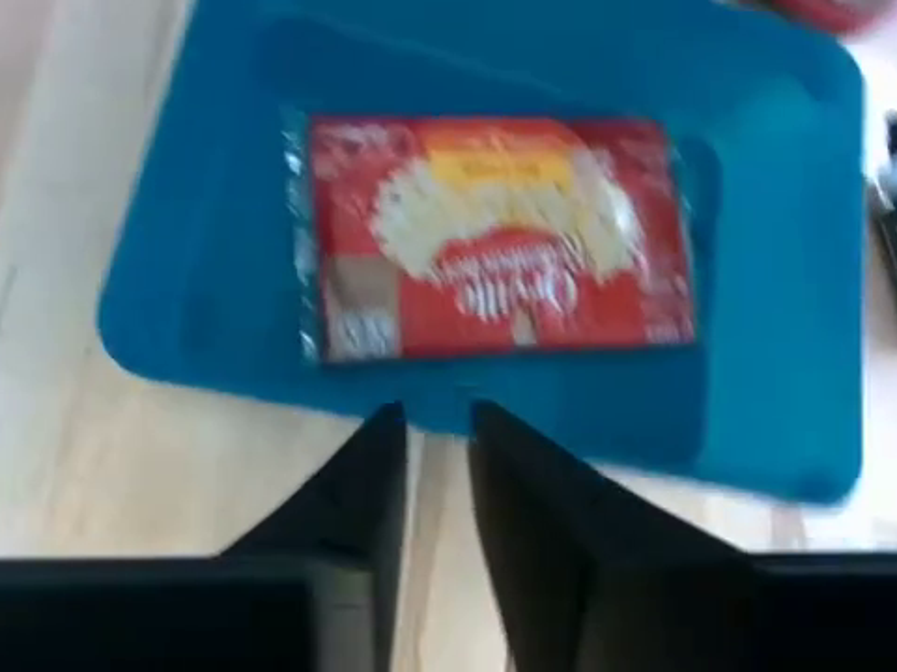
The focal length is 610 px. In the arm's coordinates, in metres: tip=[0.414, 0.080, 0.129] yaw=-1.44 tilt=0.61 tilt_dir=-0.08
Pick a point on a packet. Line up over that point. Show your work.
Packet: pixel (488, 236)
Going straight down, the gripper lands at: (369, 456)
Gap right in the picture ≈ 0.045 m
Gap up in the picture ≈ 0.088 m
Picture right, in the arm's axes = (cos(yaw), sin(yaw)) = (cos(-1.44), sin(-1.44)) = (0.130, -0.991)
Picture up, in the arm's axes = (-sin(yaw), cos(yaw)) = (0.991, 0.130)
Move = gap right * picture right + gap up * picture up = 0.045 * (0.130, -0.991) + 0.088 * (0.991, 0.130) = (0.093, -0.033) m
Target = tip + move = (0.414, 0.080) + (0.093, -0.033) = (0.507, 0.047) m
Distance to move = sqrt(0.093^2 + (-0.033)^2) = 0.099 m
Lined up before moving (within 0.02 m)? 0.099 >= 0.02, so no
